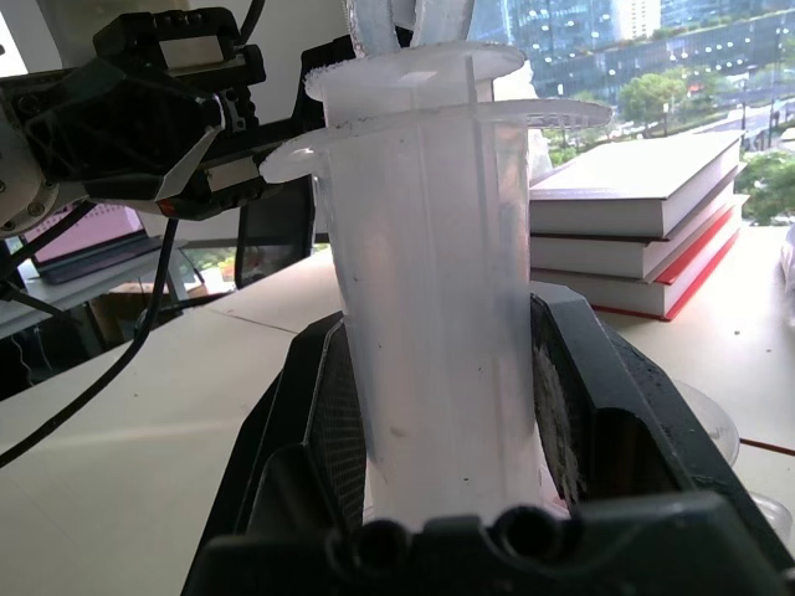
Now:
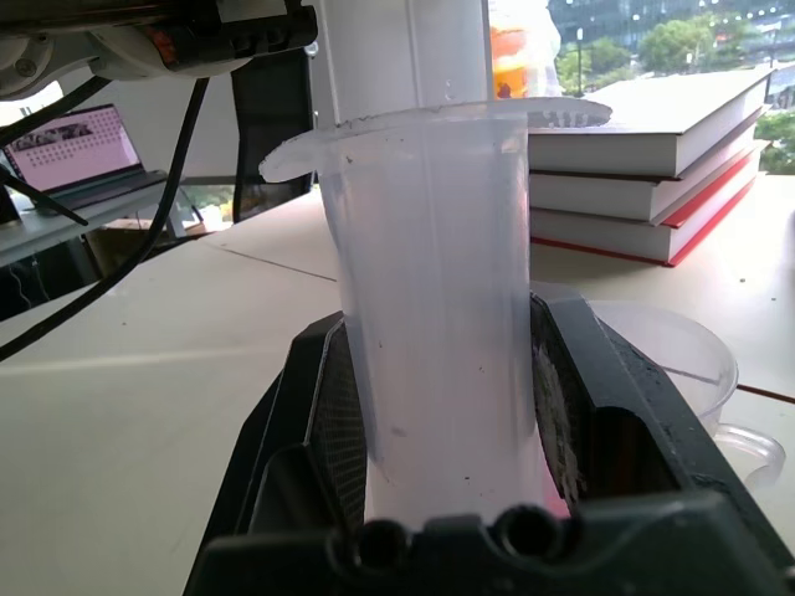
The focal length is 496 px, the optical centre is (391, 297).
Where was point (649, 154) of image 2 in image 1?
[637, 217]
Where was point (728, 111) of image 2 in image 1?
[706, 172]
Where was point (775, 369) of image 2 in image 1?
[777, 424]
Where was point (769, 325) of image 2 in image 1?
[767, 379]
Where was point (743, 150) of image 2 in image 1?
[725, 205]
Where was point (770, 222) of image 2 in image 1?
[758, 273]
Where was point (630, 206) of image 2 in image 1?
[624, 265]
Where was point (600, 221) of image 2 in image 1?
[596, 279]
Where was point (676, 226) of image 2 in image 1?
[668, 283]
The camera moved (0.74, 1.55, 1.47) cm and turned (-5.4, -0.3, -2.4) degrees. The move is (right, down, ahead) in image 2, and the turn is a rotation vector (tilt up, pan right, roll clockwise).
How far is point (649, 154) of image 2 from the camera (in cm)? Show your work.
In image 1: (637, 217)
Lens distortion: small
Without the rotation = (637, 217) rotated by (5.4, 0.3, 2.4) degrees = (649, 179)
Shift in y = 179 - 154 = 25 px
Pixels from centre = 179 - 297 = -118 px
Depth = (focal length × move down - pixels from centre × move ahead) / shift = (496 × 1.55 - (-118) × 1.47) / 25 = (768.8 - (-173.46)) / 25 = 942.26 / 25 = 37.7 cm
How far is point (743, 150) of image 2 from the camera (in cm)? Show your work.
In image 1: (725, 205)
Lens distortion: small
Without the rotation = (725, 205) rotated by (5.4, 0.3, 2.4) degrees = (741, 170)
Shift in y = 170 - 150 = 20 px
Pixels from centre = 170 - 297 = -127 px
Depth = (focal length × move down - pixels from centre × move ahead) / shift = (496 × 1.55 - (-127) × 1.47) / 20 = (768.8 - (-186.69)) / 20 = 955.49 / 20 = 47.8 cm
